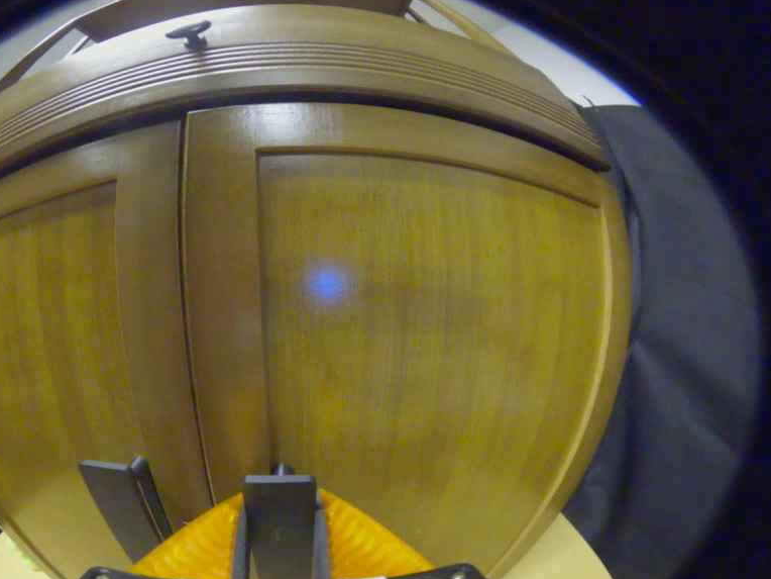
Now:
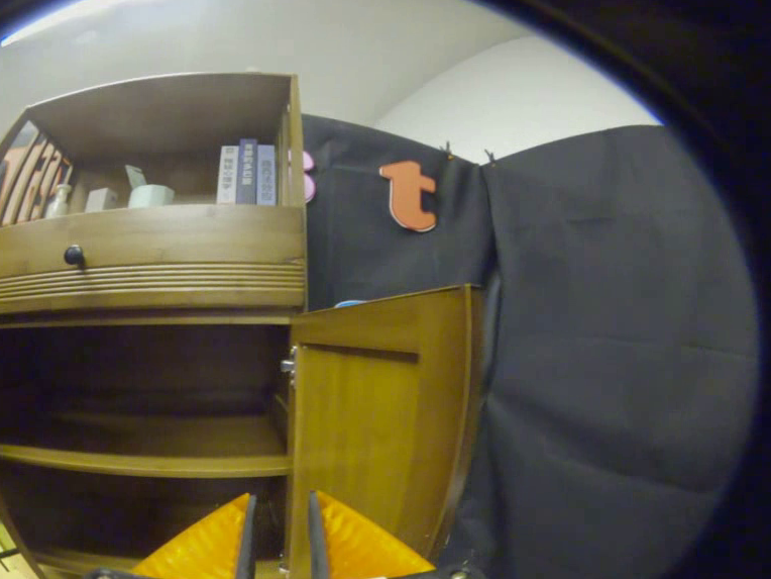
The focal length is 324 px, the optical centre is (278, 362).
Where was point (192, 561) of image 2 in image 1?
on the gripper
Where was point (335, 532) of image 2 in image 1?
on the gripper
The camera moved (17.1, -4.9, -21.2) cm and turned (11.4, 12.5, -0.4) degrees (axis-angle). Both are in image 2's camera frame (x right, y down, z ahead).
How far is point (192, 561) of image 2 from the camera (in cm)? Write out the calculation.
Same point in image 1: it moves with the camera, so can't triangulate
Estimated depth ≈ 8.4 cm
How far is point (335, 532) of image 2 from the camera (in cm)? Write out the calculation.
Same point in image 1: it moves with the camera, so can't triangulate
Estimated depth ≈ 10.3 cm
